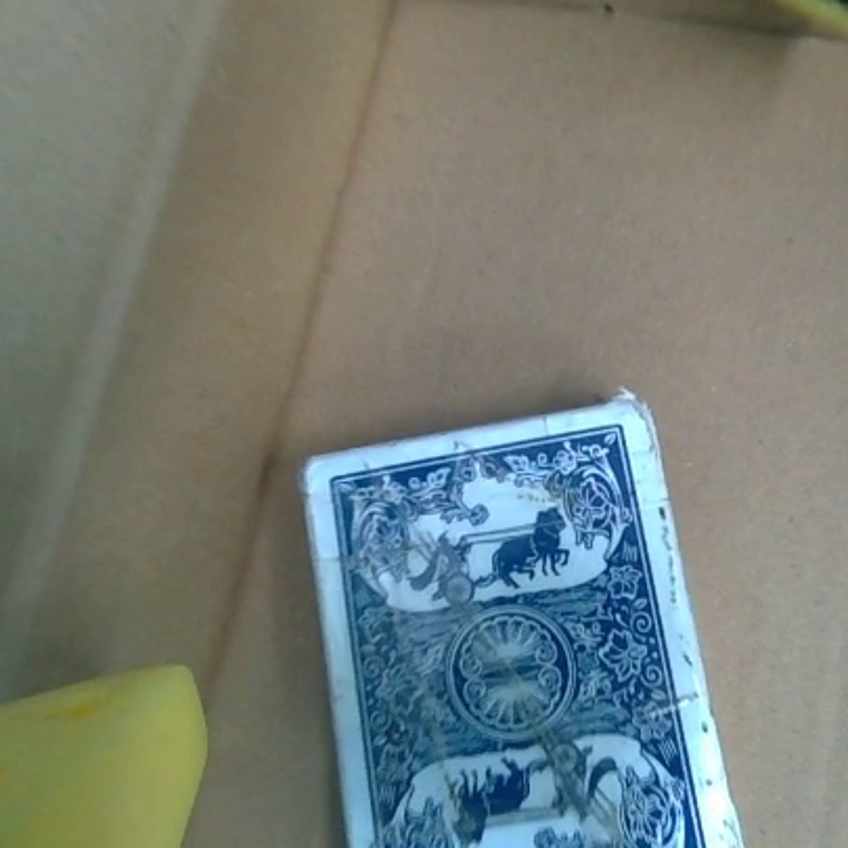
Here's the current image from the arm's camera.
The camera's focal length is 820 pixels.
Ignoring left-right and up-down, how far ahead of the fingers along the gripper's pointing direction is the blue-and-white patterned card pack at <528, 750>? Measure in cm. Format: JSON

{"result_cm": 3.0}

